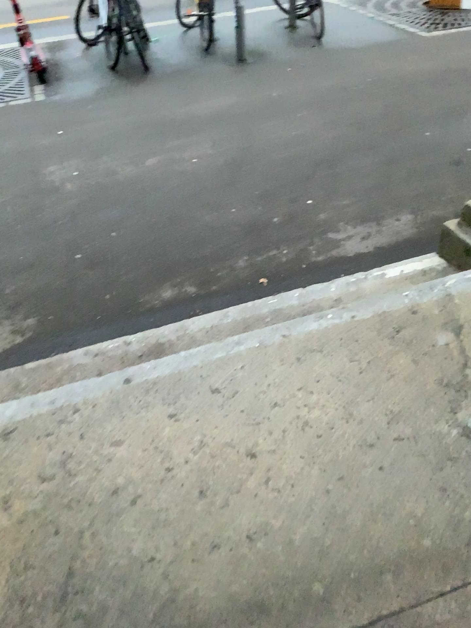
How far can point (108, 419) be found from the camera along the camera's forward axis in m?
1.59

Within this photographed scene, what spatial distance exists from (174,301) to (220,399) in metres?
0.79

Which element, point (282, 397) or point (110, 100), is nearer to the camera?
point (282, 397)

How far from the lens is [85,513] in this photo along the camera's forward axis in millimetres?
1354

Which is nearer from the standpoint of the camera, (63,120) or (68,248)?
(68,248)

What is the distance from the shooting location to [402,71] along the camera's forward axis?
473 centimetres

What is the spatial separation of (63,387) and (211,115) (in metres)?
3.04

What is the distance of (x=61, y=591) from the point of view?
1.21m

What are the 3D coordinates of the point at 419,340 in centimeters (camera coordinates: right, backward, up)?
(62, -173, -11)

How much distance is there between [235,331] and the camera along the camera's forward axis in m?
2.06

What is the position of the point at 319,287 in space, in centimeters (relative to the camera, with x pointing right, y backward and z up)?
(37, -228, 9)

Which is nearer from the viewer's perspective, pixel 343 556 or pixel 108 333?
pixel 343 556

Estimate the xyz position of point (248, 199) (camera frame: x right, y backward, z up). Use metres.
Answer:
(0.08, -3.02, 0.63)

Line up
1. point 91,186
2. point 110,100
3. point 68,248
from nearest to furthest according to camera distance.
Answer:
point 68,248 < point 91,186 < point 110,100

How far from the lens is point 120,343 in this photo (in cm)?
208

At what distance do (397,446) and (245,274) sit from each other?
1.21 meters

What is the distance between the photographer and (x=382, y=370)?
1.65 metres

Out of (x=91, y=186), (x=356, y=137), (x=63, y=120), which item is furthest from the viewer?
(x=63, y=120)

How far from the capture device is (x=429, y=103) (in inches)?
159

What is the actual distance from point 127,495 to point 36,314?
1.20 meters

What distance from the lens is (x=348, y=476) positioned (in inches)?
54.2

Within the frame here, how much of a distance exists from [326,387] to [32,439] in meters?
0.91

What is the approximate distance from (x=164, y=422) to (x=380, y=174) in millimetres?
2249
